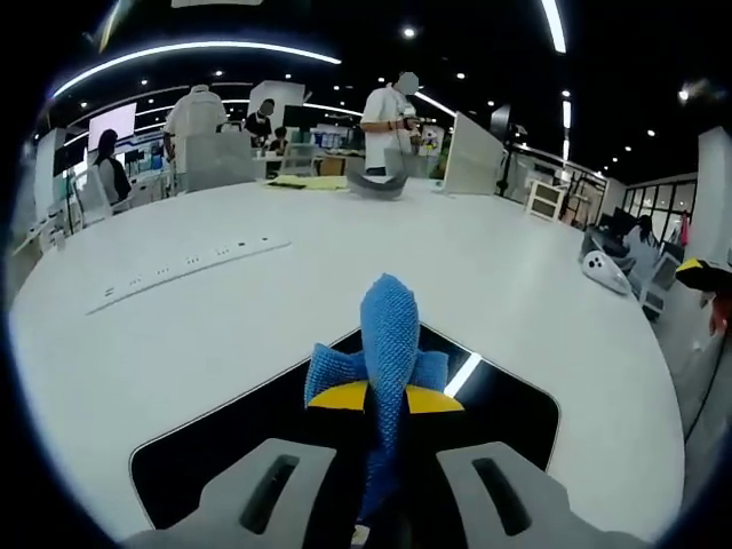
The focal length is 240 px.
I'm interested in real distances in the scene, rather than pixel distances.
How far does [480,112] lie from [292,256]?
19.908 ft

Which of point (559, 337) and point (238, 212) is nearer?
point (559, 337)

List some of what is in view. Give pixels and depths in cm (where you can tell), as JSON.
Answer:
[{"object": "white power strip", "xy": [190, 271], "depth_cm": 20.8}, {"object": "flat black-looking mirror", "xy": [503, 411]}, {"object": "blue cleaning cloth", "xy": [389, 343], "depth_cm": 11.1}, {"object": "big white table", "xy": [516, 275], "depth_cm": 31.6}]

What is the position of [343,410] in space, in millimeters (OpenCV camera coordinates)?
(-13, 48, 80)

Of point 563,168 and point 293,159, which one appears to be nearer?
point 293,159

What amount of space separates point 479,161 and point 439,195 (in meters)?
0.41

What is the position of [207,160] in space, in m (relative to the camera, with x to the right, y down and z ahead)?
(-0.975, -0.680, 0.991)

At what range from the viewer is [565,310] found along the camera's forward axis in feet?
0.81

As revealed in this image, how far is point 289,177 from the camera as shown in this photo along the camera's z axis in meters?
0.74

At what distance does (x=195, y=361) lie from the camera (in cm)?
12.1

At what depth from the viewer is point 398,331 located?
11.6 centimetres

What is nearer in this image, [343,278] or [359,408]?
[359,408]

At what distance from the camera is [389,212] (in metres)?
0.51

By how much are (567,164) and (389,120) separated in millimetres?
5519

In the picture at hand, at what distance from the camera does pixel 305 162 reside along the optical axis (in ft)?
8.56

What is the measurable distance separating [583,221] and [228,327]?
6118 millimetres

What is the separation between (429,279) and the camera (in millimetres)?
265

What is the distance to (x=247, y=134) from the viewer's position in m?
1.15
